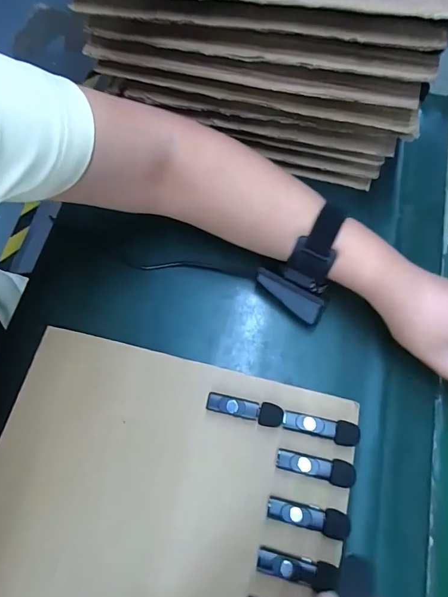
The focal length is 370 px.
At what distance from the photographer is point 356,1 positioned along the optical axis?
244 mm

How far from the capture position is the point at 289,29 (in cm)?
27.1

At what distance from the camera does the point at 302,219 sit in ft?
0.946

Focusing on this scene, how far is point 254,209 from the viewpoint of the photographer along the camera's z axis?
287 mm

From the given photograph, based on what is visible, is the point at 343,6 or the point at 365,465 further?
the point at 365,465

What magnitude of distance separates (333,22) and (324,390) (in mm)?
303

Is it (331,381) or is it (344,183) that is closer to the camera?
(331,381)

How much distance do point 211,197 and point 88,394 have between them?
0.727ft

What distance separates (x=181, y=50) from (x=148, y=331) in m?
0.252

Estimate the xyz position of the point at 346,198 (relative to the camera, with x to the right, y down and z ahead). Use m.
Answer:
(0.141, -0.115, 0.415)

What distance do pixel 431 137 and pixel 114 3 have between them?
353 millimetres

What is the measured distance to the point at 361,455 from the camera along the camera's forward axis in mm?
332

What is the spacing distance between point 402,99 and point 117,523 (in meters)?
0.437

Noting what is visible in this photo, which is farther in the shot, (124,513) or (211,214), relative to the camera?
(124,513)

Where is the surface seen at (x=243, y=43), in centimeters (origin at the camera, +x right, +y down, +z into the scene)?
(1.6, -20.6, 28.8)

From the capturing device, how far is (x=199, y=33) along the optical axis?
29.0cm

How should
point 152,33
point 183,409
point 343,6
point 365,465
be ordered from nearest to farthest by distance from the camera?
point 343,6, point 152,33, point 365,465, point 183,409

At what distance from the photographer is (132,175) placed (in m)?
0.281

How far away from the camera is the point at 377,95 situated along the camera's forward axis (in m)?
0.292

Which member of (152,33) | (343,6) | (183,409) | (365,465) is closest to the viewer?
(343,6)

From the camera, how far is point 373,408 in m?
0.339

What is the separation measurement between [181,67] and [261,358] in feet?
0.896

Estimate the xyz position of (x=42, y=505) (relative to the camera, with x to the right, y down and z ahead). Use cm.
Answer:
(-15.6, 17.8, 34.7)
